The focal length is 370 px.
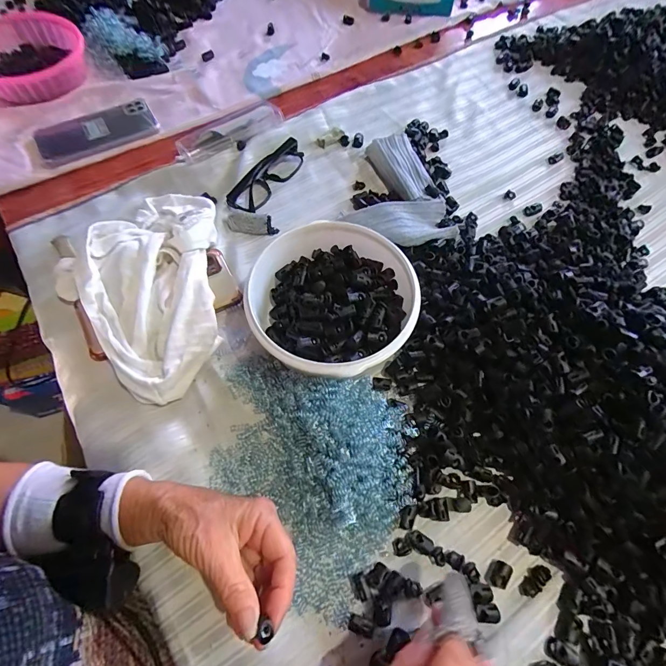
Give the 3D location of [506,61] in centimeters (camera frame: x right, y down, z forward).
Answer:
(30.2, -47.2, 64.2)

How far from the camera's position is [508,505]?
1.106 ft

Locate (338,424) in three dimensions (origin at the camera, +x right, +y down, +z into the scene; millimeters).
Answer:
(5, 84, 338)

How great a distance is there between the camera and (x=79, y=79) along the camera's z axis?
3.383 feet

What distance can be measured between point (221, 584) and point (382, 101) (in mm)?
690

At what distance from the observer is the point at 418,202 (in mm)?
454

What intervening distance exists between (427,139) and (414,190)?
0.446 ft

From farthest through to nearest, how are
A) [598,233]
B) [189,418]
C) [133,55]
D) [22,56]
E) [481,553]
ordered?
[22,56] > [133,55] > [598,233] > [189,418] > [481,553]

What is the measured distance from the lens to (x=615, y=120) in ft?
1.850

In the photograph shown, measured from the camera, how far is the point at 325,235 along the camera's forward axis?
1.295 ft

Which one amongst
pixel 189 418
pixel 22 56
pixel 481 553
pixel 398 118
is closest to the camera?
pixel 481 553

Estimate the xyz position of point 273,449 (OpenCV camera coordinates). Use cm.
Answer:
(-5.7, 11.2, 35.5)

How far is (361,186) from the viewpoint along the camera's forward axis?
20.20 inches

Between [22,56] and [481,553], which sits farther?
[22,56]

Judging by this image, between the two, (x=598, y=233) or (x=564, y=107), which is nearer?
(x=598, y=233)

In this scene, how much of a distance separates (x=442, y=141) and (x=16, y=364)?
0.967 meters

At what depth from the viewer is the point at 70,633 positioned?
0.834ft

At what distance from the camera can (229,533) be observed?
273 millimetres

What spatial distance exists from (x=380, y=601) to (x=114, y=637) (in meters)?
0.209

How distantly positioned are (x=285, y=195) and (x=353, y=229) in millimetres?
174

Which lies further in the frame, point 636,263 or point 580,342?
point 636,263

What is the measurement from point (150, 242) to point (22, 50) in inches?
43.63

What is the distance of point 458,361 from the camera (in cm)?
37.1
